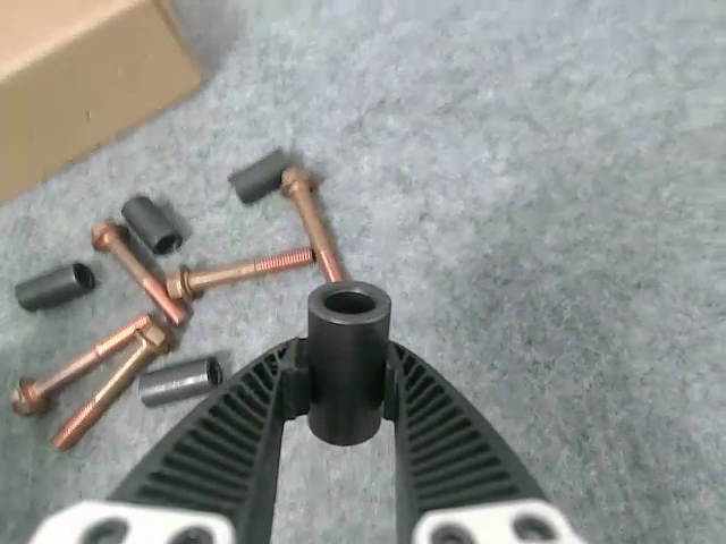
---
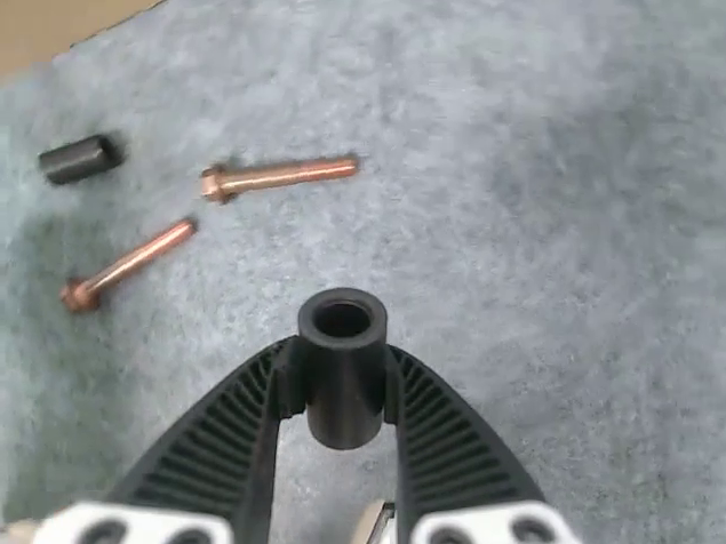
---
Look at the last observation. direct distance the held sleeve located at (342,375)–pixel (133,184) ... 209 millimetres
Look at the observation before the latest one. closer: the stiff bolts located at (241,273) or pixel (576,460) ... pixel (576,460)
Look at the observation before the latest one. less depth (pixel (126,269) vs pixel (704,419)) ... pixel (704,419)
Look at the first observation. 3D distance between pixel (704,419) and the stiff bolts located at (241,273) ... 222 millimetres
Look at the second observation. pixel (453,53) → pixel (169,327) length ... 199 millimetres
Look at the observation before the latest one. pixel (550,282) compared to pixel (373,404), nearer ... pixel (373,404)
